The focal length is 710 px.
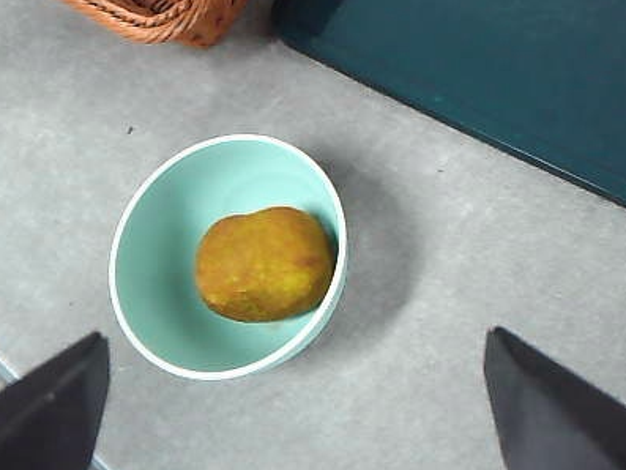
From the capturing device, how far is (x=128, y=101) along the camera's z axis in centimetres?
45.1

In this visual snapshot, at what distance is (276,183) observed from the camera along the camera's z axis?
0.375m

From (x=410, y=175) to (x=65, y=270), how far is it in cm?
21.1

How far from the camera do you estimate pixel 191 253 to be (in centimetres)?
38.3

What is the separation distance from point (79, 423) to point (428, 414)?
0.837 feet

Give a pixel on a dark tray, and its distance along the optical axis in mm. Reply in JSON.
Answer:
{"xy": [536, 13], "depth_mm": 386}

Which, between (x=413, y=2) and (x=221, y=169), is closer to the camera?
(x=221, y=169)

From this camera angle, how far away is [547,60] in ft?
1.230

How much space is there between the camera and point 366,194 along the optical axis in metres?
0.385

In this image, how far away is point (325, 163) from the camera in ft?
1.308

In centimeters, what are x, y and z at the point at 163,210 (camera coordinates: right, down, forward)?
(-7.7, -1.3, 36.5)

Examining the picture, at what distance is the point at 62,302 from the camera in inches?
16.41

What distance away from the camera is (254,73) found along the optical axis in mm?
431

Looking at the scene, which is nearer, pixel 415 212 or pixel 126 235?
pixel 126 235

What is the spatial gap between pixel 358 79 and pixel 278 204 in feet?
0.290

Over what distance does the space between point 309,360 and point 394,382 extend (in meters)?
0.045

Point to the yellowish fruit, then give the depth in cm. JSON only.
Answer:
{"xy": [264, 264], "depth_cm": 33.8}

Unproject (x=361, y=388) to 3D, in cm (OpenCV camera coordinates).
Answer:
(2.4, 7.5, 35.4)

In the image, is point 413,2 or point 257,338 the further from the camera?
point 413,2
